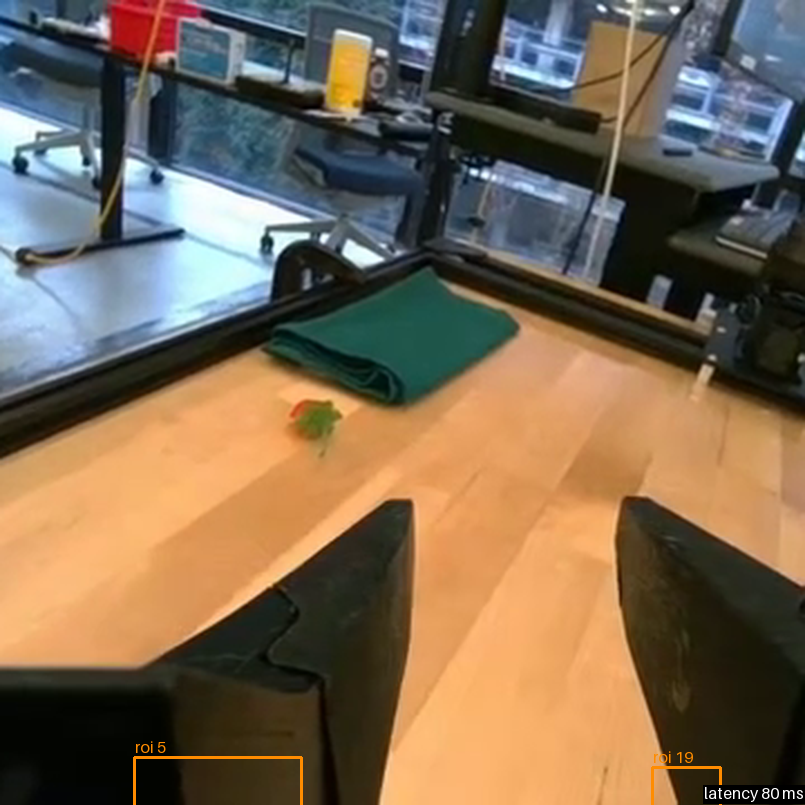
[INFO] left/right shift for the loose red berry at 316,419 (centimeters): left by 9
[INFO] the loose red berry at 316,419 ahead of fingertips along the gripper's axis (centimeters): 31
